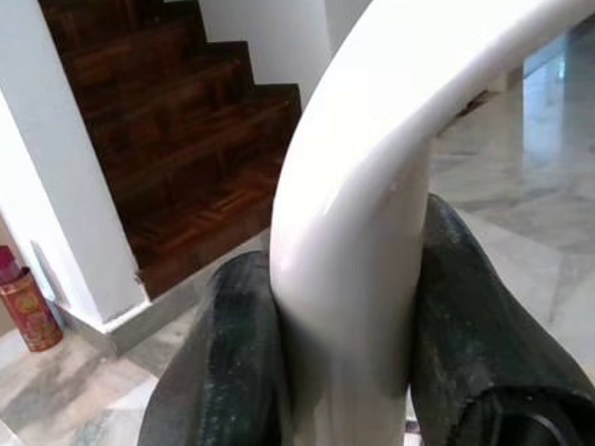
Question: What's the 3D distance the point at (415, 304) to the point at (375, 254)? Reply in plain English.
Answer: The vector from the point at (415, 304) to the point at (375, 254) has a length of 1.3 cm.

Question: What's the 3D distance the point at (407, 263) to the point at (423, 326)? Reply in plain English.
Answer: The vector from the point at (407, 263) to the point at (423, 326) has a length of 1.0 cm.

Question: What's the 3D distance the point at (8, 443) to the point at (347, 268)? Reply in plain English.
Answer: The vector from the point at (8, 443) to the point at (347, 268) has a length of 141.6 cm.

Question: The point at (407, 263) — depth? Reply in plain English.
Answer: Judging by eye, the point at (407, 263) is 6.9 cm from the camera.

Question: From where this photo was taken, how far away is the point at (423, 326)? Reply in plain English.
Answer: From the viewpoint of this photo, the point at (423, 326) is 7.2 cm away.

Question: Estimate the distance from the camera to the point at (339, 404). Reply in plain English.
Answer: Measured from the camera, the point at (339, 404) is 8.0 cm away.

